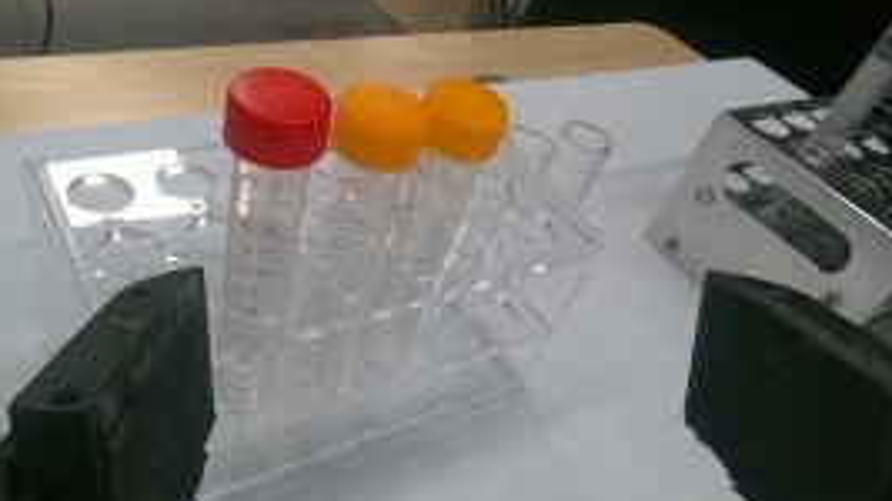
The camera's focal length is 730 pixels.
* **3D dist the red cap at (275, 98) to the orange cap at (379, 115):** 25mm
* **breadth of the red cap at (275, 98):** 20mm
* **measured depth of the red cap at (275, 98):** 141mm
